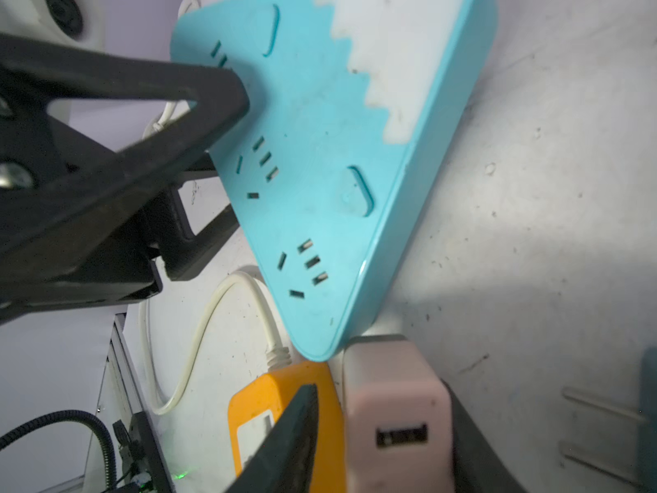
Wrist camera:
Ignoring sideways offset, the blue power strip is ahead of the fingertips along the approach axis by 2.8 cm.
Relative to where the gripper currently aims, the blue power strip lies 1.3 cm to the left and 5.9 cm up.
